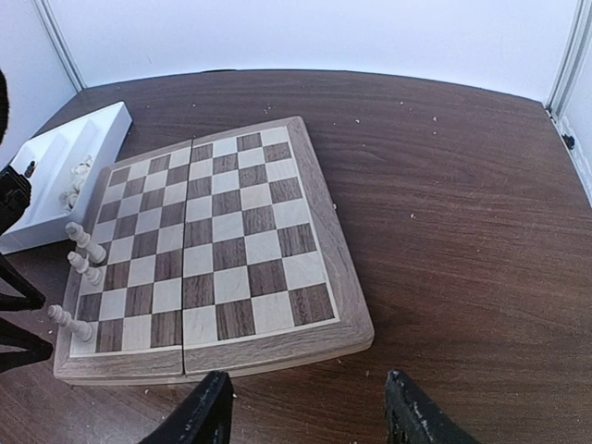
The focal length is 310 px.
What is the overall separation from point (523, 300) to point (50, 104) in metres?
1.058

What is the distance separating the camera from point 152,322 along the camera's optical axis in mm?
230

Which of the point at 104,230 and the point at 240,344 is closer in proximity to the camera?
the point at 240,344

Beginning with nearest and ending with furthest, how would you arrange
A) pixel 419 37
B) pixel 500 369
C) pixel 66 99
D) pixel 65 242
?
pixel 500 369, pixel 65 242, pixel 419 37, pixel 66 99

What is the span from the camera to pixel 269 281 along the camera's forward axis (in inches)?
9.67

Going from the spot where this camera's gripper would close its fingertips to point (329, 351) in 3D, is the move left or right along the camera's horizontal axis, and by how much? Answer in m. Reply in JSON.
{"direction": "right", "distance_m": 0.019}

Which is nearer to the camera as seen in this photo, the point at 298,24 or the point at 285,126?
the point at 285,126

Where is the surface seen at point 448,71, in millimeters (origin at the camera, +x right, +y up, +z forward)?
(266, 266, 480)

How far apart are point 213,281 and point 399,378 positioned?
0.196 metres

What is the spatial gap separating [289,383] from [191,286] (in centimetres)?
11.2

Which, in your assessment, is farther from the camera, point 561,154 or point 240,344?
point 561,154

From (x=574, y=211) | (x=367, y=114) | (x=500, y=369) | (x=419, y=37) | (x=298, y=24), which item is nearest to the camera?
(x=500, y=369)

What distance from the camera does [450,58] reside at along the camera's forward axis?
0.460 meters

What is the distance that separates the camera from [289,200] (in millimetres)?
299

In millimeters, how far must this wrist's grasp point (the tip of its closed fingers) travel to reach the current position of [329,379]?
142

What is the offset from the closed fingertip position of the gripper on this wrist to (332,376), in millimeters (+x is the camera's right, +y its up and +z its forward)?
(23, -65, 124)

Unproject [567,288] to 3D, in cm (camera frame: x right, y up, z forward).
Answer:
(26.3, -6.8, 22.6)

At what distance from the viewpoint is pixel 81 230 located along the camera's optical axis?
0.246 metres

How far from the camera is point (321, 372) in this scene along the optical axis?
0.220 meters

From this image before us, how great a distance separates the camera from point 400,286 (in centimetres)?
25.7

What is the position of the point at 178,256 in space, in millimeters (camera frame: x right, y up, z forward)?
(-111, -34, 269)

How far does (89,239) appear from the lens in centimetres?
25.6

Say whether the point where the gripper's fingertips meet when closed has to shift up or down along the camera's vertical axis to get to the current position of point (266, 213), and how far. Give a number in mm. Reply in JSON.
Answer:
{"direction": "up", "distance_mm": 60}

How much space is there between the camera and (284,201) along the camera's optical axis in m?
0.298

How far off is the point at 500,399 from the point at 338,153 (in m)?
0.311

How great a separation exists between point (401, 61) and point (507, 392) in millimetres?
523

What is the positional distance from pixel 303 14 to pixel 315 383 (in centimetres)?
55.1
